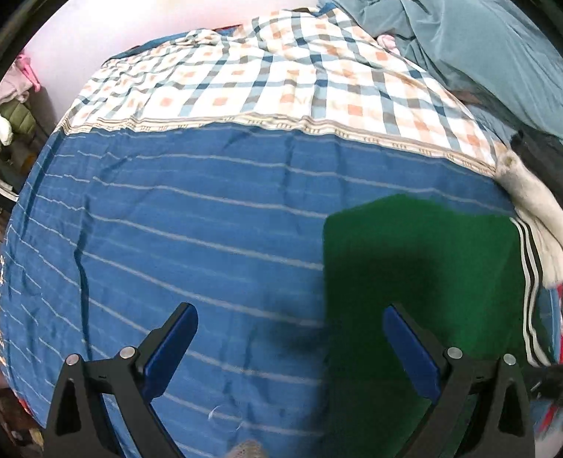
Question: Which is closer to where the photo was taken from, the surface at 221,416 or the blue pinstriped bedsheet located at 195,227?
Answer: the surface at 221,416

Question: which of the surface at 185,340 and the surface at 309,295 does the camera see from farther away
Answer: the surface at 309,295

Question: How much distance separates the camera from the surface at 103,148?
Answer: 35.2 cm

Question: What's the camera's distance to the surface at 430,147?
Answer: 32.1 cm

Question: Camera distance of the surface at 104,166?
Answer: 32.9 cm

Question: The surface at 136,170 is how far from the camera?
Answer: 31.7 cm

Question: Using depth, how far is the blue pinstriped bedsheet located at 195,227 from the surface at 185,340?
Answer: 20.0 cm

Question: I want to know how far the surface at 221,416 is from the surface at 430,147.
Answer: 49.7 cm

